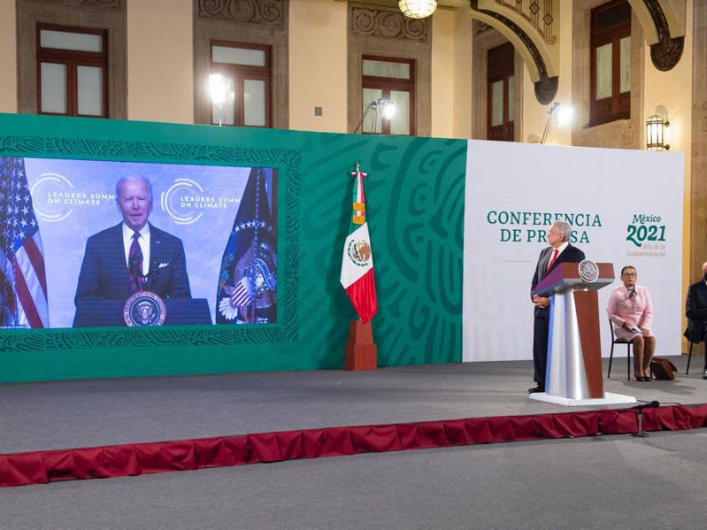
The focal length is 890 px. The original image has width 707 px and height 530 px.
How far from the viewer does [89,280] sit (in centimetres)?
785

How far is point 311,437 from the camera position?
16.5 feet

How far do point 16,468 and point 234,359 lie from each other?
12.9 ft

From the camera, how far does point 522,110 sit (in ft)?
43.6

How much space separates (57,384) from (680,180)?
23.0 ft

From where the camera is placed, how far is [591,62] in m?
12.1

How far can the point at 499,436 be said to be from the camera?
18.0 ft

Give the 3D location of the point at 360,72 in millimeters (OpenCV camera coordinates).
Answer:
(112, -3045, 13969)

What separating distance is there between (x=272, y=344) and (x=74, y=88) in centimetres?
624

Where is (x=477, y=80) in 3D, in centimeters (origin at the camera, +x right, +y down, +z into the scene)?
(200, -297, 1430)

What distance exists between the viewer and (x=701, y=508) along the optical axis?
390cm

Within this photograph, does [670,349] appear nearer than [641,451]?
No

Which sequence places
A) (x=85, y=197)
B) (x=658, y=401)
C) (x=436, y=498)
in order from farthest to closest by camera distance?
(x=85, y=197) → (x=658, y=401) → (x=436, y=498)

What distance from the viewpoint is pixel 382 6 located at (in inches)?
560

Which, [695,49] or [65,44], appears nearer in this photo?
[695,49]

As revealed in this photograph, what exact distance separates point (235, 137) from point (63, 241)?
184cm

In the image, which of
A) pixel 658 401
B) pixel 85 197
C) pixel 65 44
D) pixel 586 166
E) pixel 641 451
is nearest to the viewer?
pixel 641 451

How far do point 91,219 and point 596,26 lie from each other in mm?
7628

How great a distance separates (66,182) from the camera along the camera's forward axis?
776 cm

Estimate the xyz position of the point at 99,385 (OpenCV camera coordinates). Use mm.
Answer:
(-2105, 998, 7331)

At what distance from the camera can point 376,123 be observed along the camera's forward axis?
14196 millimetres

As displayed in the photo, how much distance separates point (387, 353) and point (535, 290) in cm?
261

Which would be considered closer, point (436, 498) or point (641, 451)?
point (436, 498)
